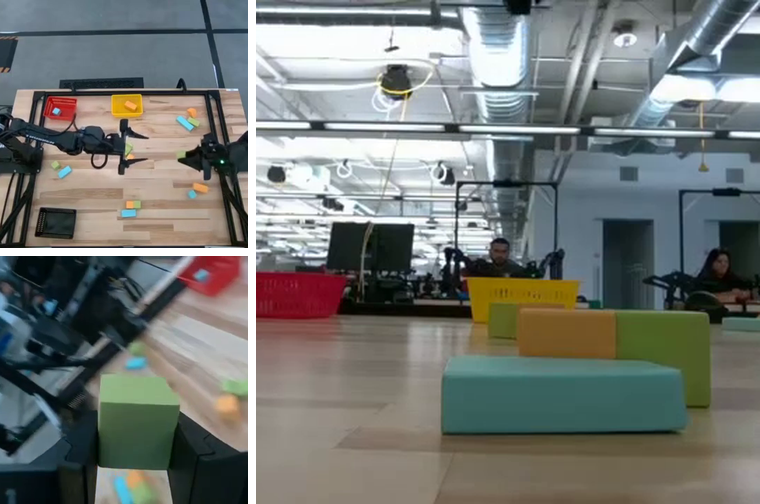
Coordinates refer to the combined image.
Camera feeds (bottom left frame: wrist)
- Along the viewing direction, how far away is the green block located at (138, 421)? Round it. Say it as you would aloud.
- Eight centimetres
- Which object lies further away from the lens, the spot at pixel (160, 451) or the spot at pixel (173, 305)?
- The spot at pixel (173, 305)
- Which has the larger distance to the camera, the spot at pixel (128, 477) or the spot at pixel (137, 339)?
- The spot at pixel (137, 339)
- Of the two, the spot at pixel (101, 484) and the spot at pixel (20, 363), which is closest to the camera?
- The spot at pixel (101, 484)
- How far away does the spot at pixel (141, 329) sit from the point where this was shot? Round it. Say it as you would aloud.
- Seventy-five centimetres
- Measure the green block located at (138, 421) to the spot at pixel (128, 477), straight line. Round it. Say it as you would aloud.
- Thirty-seven centimetres
